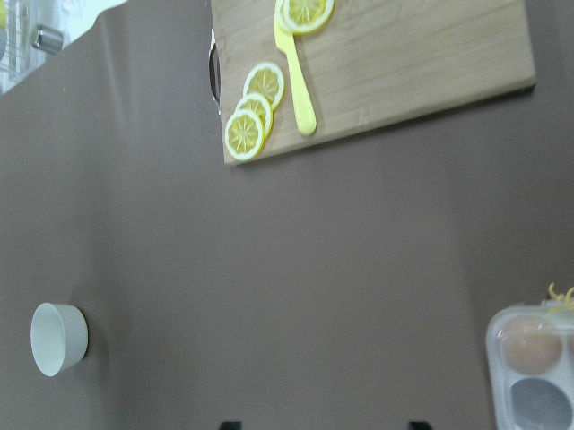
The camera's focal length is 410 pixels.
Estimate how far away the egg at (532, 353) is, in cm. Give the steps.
True size ≈ 4.2 cm
Endpoints: (524, 315), (537, 374)
Apparent size = √((537 - 524)² + (374 - 315)²) = 60 px
Depth = focal length · true size / apparent size = 410 · 4.2 / 60 = 28.7 cm
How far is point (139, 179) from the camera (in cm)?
62.5
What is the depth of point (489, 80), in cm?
33.7
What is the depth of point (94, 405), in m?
0.675
